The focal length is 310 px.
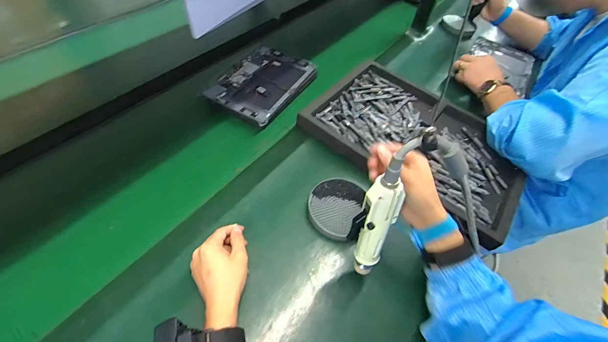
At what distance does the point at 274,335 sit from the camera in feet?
1.332

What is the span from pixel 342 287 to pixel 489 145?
448 millimetres

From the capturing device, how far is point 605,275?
4.014ft

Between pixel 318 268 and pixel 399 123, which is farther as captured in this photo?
pixel 399 123

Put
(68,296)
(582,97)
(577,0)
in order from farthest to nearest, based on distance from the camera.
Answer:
1. (577,0)
2. (582,97)
3. (68,296)

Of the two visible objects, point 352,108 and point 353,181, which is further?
point 352,108

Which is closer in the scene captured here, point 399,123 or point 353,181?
point 353,181

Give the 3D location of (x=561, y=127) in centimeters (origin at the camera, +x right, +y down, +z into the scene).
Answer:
(43.5, -7.4, 52.0)

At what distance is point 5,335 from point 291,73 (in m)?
0.666

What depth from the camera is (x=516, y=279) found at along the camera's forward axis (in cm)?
126.4

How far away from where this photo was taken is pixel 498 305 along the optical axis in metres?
0.370

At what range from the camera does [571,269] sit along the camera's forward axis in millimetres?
1232

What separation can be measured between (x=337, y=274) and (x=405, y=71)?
79.3cm

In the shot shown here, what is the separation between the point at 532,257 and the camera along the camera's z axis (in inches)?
49.56

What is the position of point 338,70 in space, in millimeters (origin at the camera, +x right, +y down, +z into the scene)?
(127, -373, 1147)

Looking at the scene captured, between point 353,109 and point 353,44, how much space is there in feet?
1.599

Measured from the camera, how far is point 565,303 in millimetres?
1234

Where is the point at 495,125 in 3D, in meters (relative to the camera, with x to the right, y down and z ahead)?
(0.381, -0.091, 0.613)

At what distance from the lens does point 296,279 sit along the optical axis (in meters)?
0.454

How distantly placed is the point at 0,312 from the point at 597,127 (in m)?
0.939

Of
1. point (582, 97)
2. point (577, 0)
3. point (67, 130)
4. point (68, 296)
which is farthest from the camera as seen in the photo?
point (577, 0)

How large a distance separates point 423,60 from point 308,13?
3.612 feet

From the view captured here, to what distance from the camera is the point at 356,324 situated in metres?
0.425
